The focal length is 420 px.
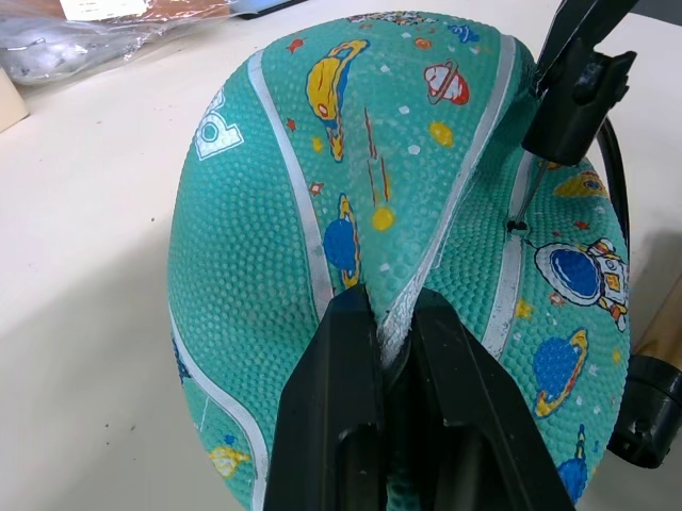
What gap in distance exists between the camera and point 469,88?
0.10 meters

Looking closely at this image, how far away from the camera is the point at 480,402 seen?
0.201 feet

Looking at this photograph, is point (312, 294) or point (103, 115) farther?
point (103, 115)

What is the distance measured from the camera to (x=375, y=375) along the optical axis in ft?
0.21

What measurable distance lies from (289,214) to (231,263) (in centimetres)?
2.2

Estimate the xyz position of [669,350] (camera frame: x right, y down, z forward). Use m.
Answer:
(0.153, 0.045, 0.191)

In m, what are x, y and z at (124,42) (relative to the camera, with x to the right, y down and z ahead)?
(-0.206, -0.203, 0.401)

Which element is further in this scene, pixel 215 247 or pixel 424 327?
pixel 215 247

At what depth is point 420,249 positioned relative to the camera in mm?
79

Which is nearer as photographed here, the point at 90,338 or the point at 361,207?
the point at 361,207

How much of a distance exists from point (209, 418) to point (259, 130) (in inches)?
3.33

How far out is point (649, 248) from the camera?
0.26 meters

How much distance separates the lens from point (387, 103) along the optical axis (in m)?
0.10

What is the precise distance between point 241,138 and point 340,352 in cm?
8.3

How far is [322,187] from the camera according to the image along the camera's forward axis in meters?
0.11

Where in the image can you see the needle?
(531, 194)

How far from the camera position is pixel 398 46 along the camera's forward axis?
0.354 ft
